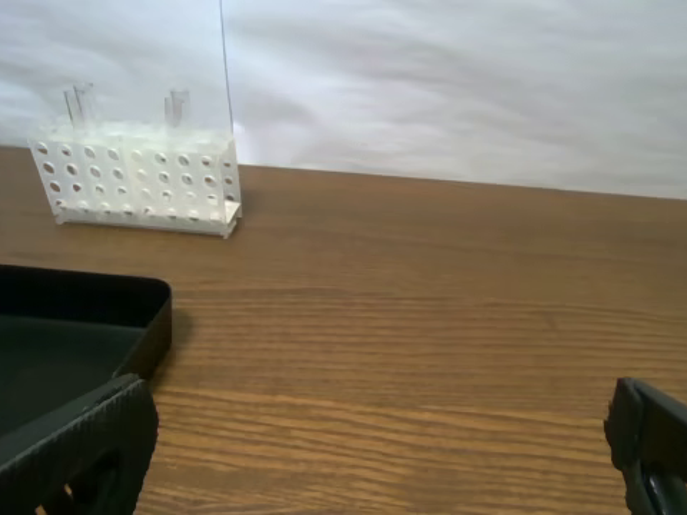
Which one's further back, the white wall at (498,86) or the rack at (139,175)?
the white wall

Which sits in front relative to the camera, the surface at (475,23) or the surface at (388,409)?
the surface at (388,409)

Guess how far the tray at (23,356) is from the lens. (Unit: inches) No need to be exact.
13 inches

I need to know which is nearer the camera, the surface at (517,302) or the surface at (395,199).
the surface at (517,302)

